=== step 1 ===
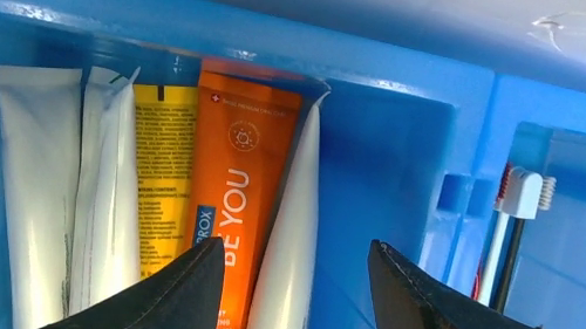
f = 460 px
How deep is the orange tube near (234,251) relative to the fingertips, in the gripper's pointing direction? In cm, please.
around 2.1 centimeters
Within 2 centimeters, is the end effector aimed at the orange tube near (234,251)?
nope
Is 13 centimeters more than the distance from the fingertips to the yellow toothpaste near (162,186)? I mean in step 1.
yep
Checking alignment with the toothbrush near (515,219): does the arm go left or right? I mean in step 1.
right
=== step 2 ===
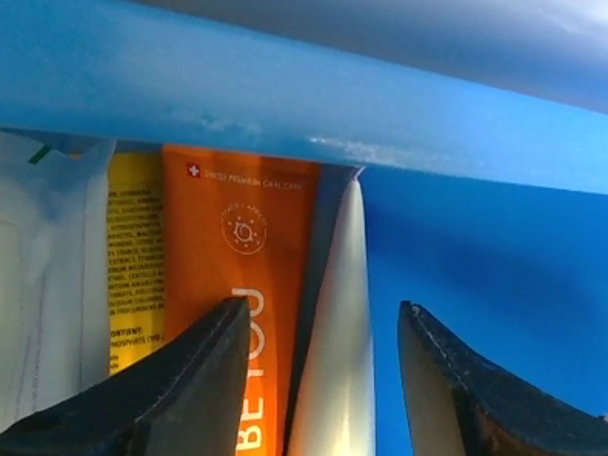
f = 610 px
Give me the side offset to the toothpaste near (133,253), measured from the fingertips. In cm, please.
left by 4.8 centimeters
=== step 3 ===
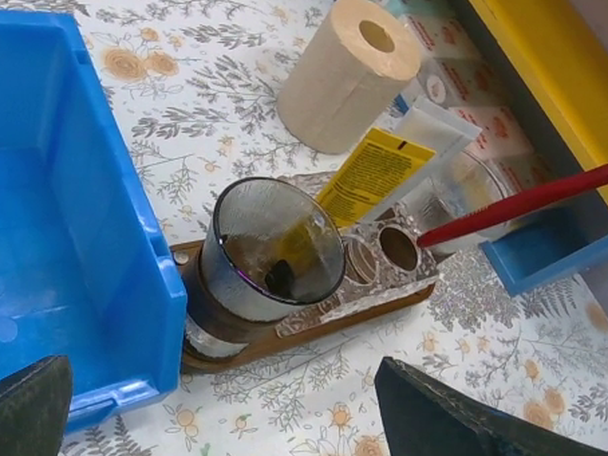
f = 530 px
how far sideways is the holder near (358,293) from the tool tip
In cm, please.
right by 8.5 centimeters
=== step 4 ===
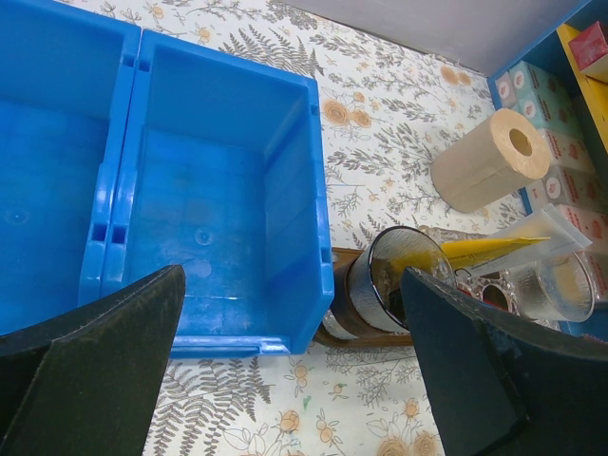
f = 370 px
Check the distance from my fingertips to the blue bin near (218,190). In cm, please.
around 25.4 centimeters
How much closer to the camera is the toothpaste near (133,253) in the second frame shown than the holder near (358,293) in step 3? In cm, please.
19.3 centimeters
